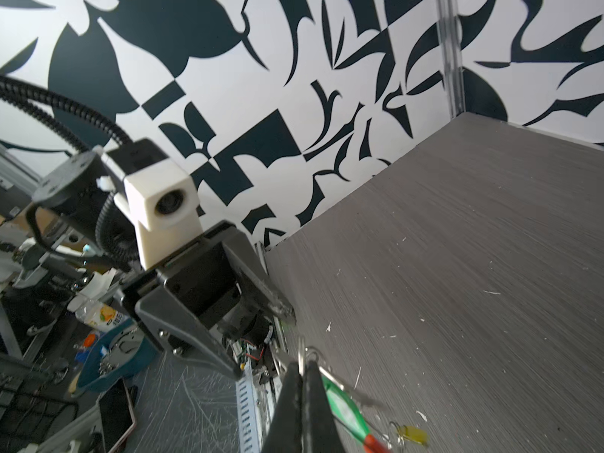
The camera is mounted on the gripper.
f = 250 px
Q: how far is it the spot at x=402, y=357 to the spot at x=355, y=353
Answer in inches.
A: 3.2 inches or so.
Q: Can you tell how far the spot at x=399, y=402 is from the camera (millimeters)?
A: Around 382 millimeters.
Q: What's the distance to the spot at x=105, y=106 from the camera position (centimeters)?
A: Its depth is about 54.6 centimeters.
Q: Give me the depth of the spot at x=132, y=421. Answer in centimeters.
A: About 58.0 centimeters from the camera.
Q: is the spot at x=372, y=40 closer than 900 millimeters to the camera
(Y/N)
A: Y.
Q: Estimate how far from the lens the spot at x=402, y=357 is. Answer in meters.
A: That's 0.419 meters.
